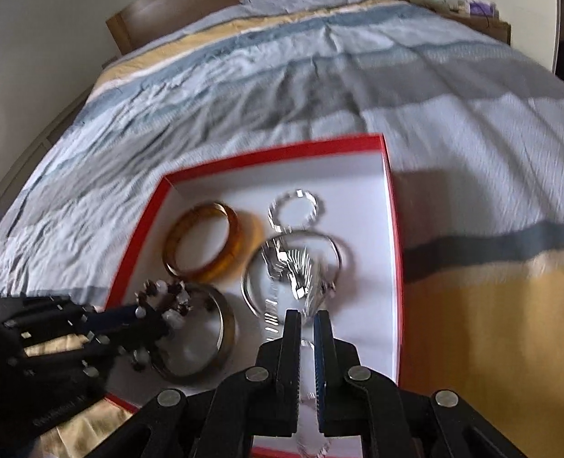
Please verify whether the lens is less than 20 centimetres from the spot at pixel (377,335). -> Yes.
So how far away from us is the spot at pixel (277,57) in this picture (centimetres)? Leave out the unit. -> 53.2
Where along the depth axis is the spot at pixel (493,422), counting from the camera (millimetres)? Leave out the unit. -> 84
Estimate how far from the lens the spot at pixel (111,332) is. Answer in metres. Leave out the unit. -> 0.143
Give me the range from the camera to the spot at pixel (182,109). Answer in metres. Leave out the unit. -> 0.491
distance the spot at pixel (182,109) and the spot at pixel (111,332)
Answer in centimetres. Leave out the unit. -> 46.3
